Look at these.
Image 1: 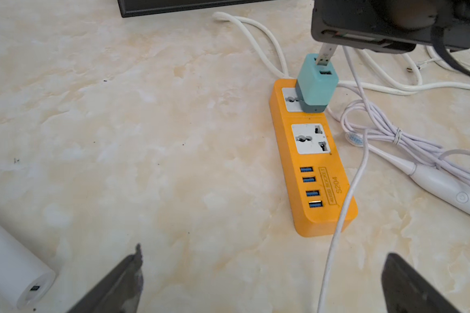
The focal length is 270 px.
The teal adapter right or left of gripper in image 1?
Right.
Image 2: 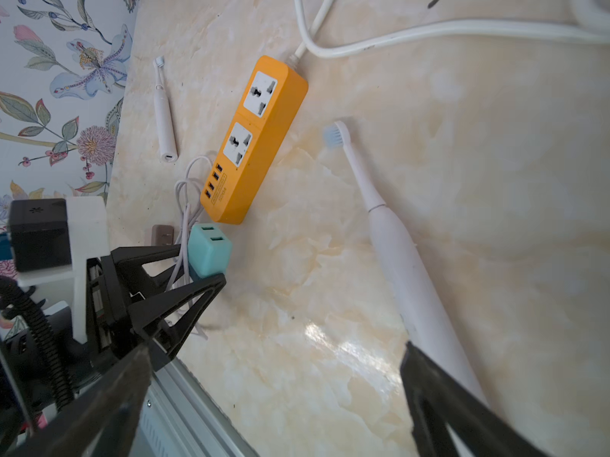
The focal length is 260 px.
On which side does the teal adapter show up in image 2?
Left.
